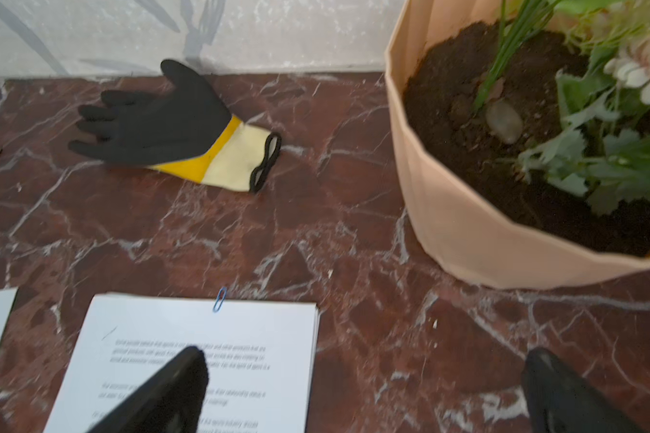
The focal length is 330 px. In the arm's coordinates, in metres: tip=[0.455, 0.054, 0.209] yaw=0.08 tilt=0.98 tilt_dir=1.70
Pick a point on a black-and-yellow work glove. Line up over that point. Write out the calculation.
Black-and-yellow work glove: pixel (178, 133)
Going straight down, the gripper lands at: (385, 369)
Error right in the image ≈ -0.217 m
Error up in the image ≈ 0.208 m
Image right, in the arm's axes = (cos(yaw), sin(yaw)) = (cos(0.08), sin(0.08)) = (0.997, 0.080)
Image up, in the arm's axes = (-sin(yaw), cos(yaw)) = (-0.080, 0.997)
Move = error right * image right + error up * image up = -0.217 * (0.997, 0.080) + 0.208 * (-0.080, 0.997) = (-0.233, 0.190) m
New position = tip + move = (0.455, 0.054) + (-0.233, 0.190) = (0.222, 0.244) m
Distance to move = sqrt((-0.233)^2 + 0.190^2) = 0.301 m
Lined up already (within 0.02 m)? 0.301 >= 0.02, so no
